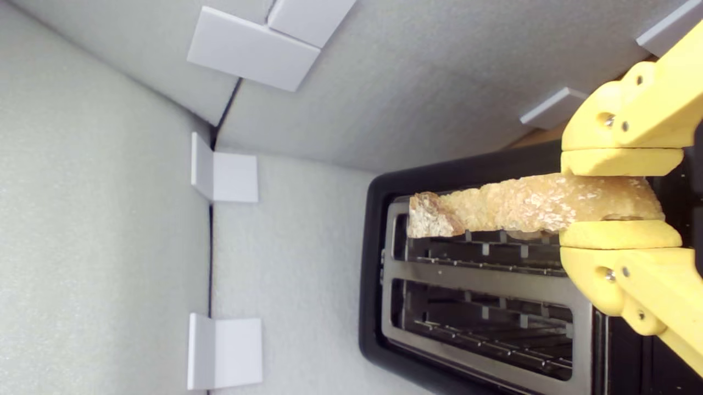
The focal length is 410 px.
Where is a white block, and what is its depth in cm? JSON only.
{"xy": [238, 47], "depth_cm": 41.2}
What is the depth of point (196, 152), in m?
0.500
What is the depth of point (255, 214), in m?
0.548
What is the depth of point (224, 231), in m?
0.518
